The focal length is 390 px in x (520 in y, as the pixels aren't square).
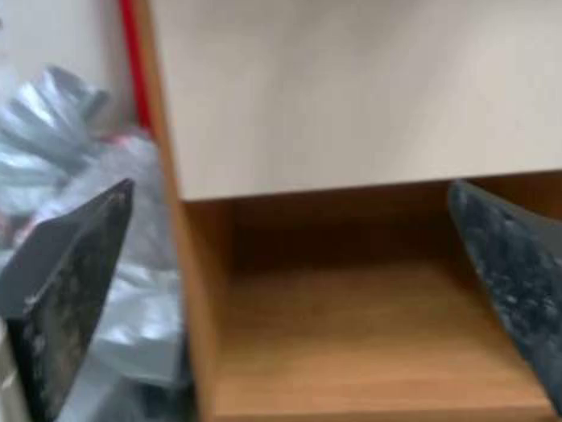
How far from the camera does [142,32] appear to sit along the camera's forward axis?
27.5 cm

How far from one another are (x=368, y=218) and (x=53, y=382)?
23.99 inches

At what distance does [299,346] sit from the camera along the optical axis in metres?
0.487

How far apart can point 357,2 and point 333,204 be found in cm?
40.3

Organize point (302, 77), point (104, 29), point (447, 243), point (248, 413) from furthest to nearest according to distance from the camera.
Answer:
1. point (104, 29)
2. point (447, 243)
3. point (248, 413)
4. point (302, 77)

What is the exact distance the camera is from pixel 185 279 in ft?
1.192

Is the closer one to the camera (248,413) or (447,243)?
(248,413)

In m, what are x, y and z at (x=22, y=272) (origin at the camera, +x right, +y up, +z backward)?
(-0.056, -0.010, -0.082)

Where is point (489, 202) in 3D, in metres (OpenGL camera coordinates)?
(0.056, 0.002, -0.109)

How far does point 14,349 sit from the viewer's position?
0.073m

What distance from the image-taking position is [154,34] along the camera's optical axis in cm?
27.6

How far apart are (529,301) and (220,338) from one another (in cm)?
42.0

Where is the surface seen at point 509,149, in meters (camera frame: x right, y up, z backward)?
(0.172, 0.035, -0.307)

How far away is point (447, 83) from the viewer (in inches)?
11.27

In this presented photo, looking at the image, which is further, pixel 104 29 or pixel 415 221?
pixel 104 29

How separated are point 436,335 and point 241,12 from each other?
373 millimetres

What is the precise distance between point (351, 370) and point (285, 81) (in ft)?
0.922

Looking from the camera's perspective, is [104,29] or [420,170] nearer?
[420,170]

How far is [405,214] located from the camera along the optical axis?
2.172ft

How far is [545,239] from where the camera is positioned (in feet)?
0.306

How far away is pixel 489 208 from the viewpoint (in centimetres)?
10.8

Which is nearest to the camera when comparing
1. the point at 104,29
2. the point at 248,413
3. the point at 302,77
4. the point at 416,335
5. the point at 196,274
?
the point at 302,77

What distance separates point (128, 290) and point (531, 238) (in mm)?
368
